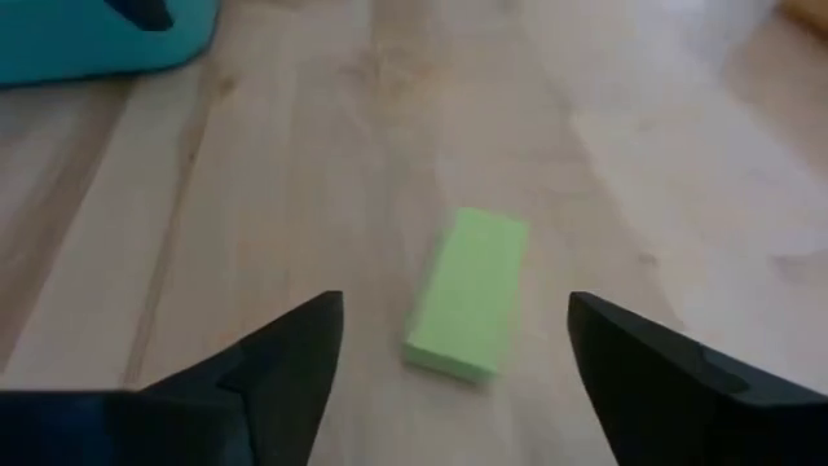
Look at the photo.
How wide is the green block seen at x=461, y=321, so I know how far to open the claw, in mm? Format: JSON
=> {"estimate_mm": 30}
